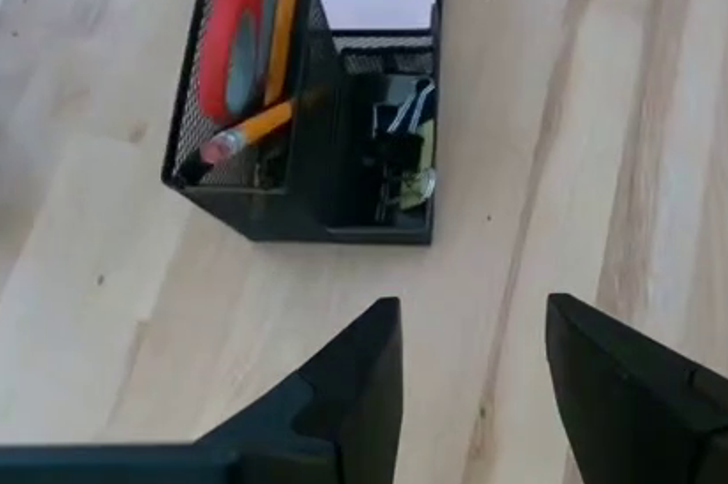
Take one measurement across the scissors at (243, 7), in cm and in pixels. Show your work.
Actual span ≈ 2.5 cm
Edge pixels: (213, 4), (275, 12)
Span in pixels = √((275 − 213)² + (12 − 4)²) = 63 px
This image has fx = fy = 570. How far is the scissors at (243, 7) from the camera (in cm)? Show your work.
Distance = focal length × actual span / span in pixels = 570 × 2.5 / 63 = 22.6 cm
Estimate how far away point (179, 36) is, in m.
0.369
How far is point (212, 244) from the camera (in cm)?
32.8
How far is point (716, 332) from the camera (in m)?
0.289
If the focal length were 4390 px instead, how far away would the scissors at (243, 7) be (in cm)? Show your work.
Distance = focal length × actual span / span in pixels = 4390 × 2.5 / 63 = 174.2 cm
